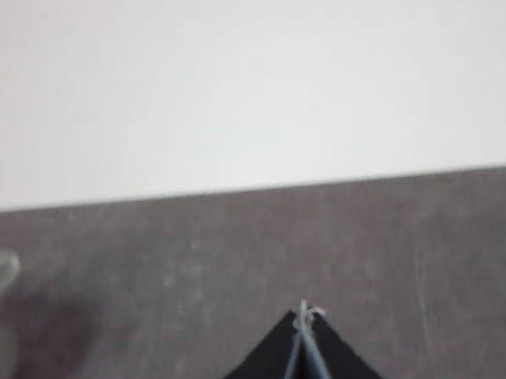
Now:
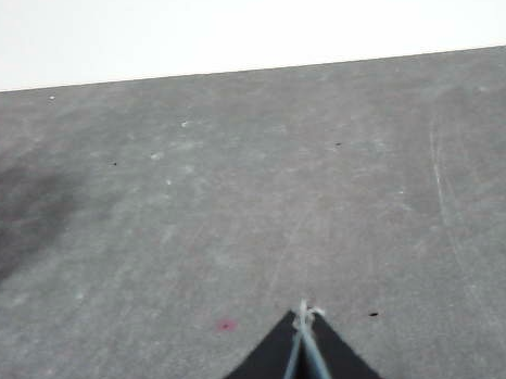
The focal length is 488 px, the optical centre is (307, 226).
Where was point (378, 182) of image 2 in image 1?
[369, 311]
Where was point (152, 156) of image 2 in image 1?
[165, 280]
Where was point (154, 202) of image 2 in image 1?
[167, 330]
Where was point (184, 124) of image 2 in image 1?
[193, 246]
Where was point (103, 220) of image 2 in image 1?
[121, 350]
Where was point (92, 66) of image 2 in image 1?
[110, 187]
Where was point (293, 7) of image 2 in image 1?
[292, 137]
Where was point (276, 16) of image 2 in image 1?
[277, 145]
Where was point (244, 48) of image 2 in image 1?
[248, 171]
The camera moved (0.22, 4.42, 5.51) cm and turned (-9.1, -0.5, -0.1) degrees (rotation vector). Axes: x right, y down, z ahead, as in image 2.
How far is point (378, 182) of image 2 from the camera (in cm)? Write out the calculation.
Same point in image 1: (369, 311)
Lens distortion: small
Corrected for the turn = (369, 311) rotated by (9.1, 0.5, 0.1) degrees = (372, 233)
Parallax in y = 233 - 182 = 51 px
Pixels from centre = 233 - 226 = 7 px
Depth = (focal length * move down - pixels from centre * move ahead) / parallax = (488 * 4.42 - 7 * 5.51) / 51 = (2156.96 - 38.57) / 51 = 2118.39 / 51 = 41.5 cm
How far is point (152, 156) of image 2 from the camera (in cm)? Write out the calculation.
Same point in image 1: (165, 280)
Lens distortion: small
Corrected for the turn = (165, 280) rotated by (9.1, 0.5, 0.1) degrees = (170, 202)
Parallax in y = 202 - 156 = 46 px
Pixels from centre = 202 - 226 = -24 px
Depth = (focal length * move down - pixels from centre * move ahead) / parallax = (488 * 4.42 - (-24) * 5.51) / 46 = (2156.96 - (-132.24)) / 46 = 2289.2 / 46 = 49.8 cm
